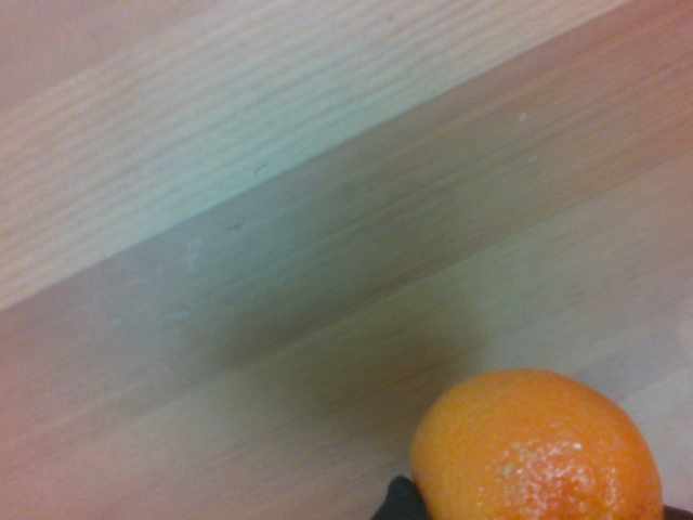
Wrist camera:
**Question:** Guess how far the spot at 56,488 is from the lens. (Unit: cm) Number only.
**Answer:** 16

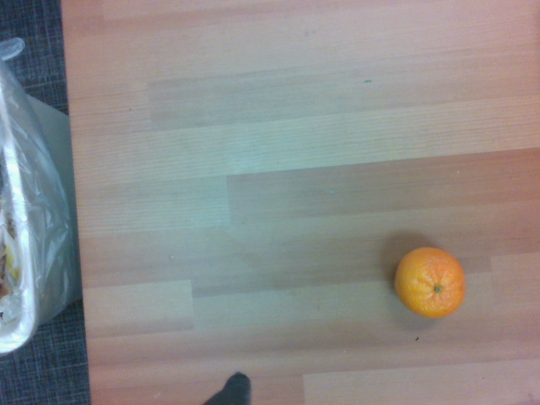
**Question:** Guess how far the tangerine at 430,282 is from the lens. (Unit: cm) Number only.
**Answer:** 36

